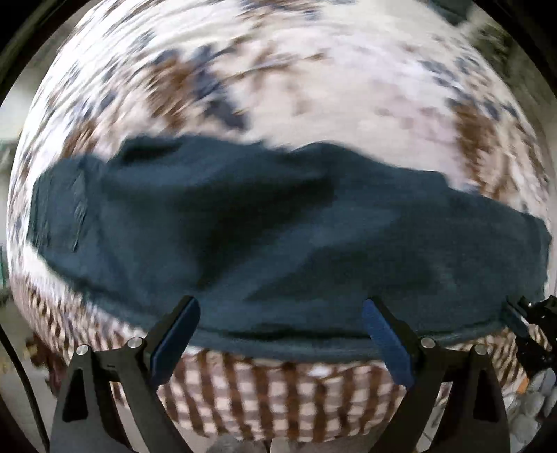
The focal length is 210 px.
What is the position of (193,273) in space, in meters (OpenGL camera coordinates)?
(-0.075, -0.032, -0.173)

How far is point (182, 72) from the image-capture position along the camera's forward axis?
183 millimetres

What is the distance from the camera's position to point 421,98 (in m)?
0.161

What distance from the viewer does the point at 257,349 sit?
16.5cm

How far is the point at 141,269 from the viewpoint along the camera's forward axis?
0.177 m

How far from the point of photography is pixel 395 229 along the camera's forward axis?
0.156 meters

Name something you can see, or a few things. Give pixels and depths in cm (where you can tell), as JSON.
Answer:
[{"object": "pants", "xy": [278, 244], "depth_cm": 16.8}, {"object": "back pocket", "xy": [78, 212]}, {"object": "fleecy blanket", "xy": [331, 87], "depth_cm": 16.8}]

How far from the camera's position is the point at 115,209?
0.579ft

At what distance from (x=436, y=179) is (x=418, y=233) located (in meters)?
0.060

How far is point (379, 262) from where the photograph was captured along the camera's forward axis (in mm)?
158

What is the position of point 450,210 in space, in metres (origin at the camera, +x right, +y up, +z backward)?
(0.162, 0.025, -0.153)

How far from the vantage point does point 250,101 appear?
17.4 centimetres

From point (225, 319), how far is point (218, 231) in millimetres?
75

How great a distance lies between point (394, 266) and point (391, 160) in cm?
9.4

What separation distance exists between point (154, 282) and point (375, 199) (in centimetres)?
21.3
